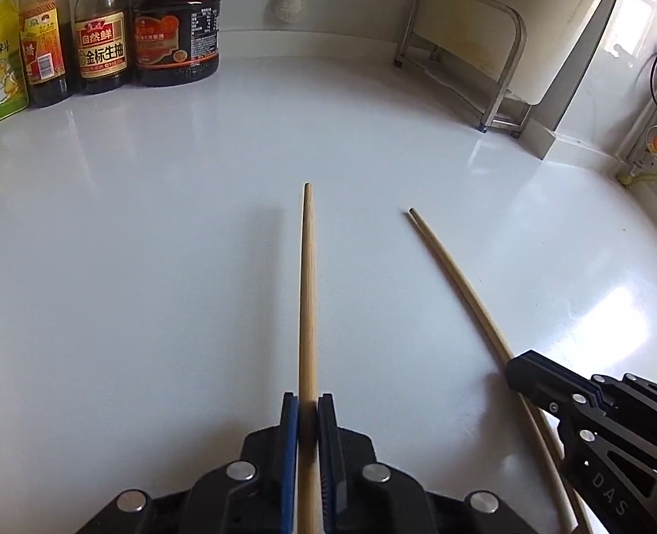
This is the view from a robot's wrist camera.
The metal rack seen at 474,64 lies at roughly 0.369 meters from the camera.
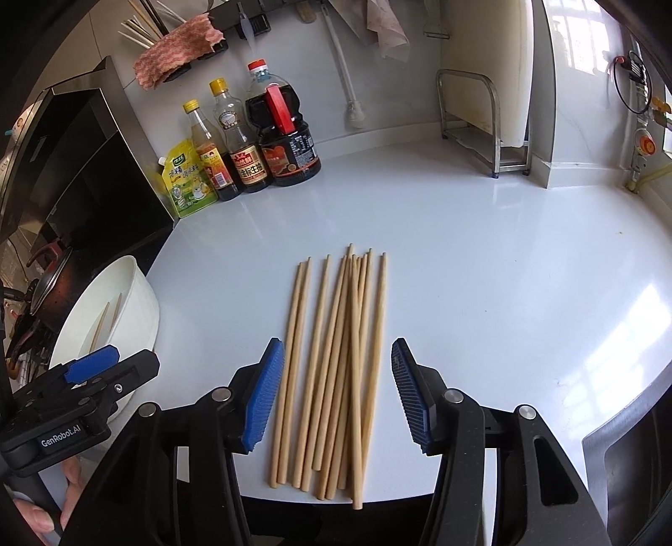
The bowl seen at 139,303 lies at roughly 0.256 meters from the camera.
